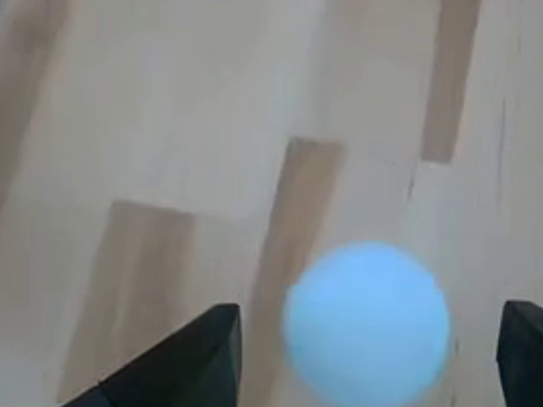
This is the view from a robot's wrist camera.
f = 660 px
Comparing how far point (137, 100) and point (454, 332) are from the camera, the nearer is point (454, 332).
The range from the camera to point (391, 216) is 6.6 in.
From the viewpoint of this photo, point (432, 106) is 6.8 in away.
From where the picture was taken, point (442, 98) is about 6.9 in away.
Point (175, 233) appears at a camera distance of 6.9 in.
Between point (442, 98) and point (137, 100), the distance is 3.3 in.
